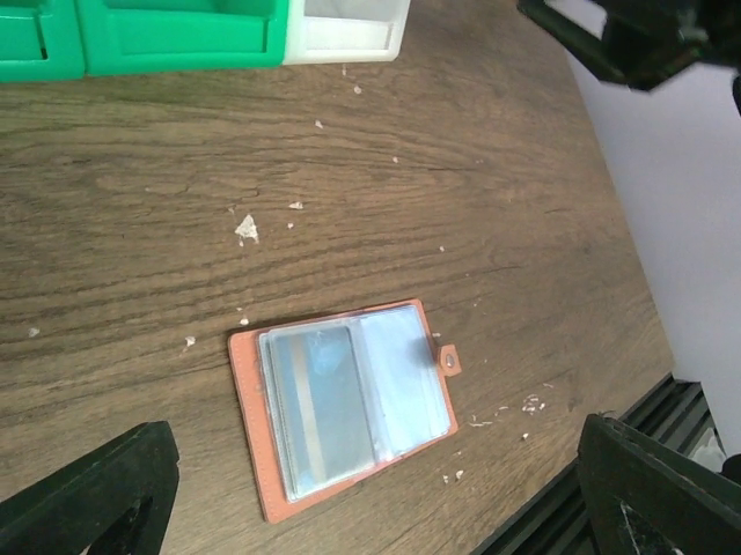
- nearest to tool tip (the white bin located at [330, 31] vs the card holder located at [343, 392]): the card holder
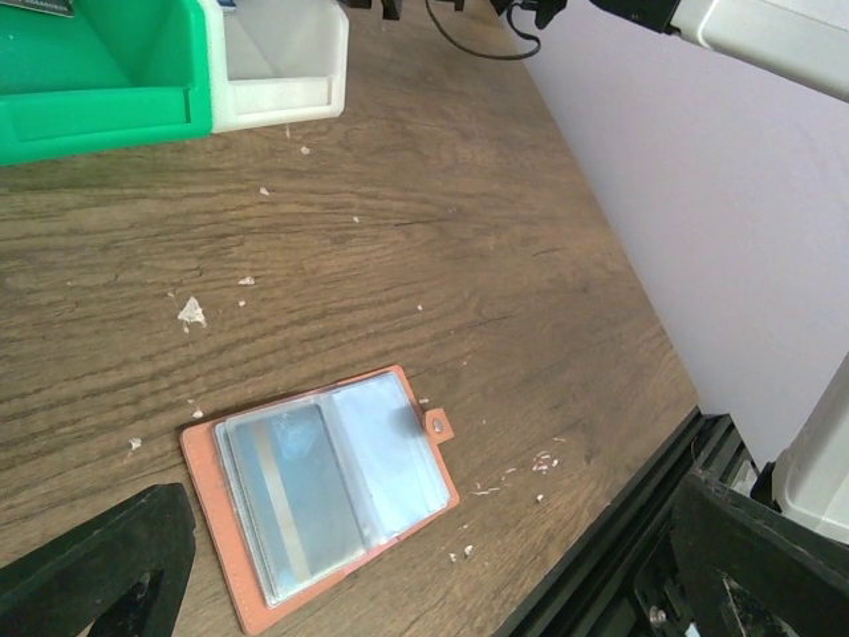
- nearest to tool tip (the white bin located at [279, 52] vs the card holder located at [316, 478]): the card holder
